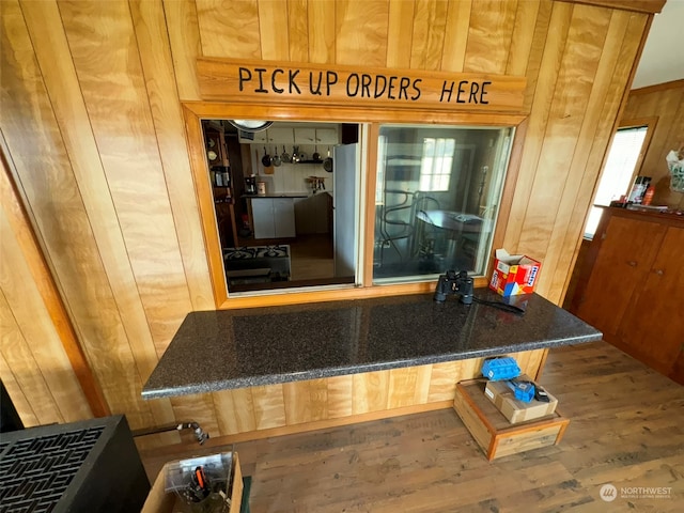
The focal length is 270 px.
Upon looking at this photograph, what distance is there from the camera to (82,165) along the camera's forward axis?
97cm

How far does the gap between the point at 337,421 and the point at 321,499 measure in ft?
1.32

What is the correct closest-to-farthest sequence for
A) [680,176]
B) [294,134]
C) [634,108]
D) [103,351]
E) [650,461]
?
[103,351], [650,461], [680,176], [634,108], [294,134]

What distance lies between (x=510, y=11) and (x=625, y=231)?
2.23 meters

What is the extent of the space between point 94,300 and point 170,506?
87 cm

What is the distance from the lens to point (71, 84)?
890 mm

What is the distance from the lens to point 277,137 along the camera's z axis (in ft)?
16.8

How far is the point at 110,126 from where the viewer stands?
3.12 feet

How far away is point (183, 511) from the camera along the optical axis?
1.03 metres

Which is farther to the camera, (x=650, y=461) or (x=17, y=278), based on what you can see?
(x=650, y=461)

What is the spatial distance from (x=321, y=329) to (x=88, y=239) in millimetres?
974

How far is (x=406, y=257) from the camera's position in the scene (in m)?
1.64

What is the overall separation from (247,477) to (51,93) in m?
1.81

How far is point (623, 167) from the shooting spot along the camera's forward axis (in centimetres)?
271

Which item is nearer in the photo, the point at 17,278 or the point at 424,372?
the point at 17,278

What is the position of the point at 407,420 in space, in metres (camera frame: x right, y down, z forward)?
(0.42, 1.04, 1.74)

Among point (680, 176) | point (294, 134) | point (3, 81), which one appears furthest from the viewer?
point (294, 134)

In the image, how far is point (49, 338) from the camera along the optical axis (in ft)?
3.79

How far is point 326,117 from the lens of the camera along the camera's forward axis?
3.45 feet

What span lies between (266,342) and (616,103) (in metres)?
1.89

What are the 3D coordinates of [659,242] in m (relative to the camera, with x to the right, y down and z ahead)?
(2.38, -0.11, 2.05)

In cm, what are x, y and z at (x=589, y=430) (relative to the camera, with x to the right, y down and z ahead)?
(151, 106, 167)

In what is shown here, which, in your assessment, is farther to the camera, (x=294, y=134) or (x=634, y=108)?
(x=294, y=134)
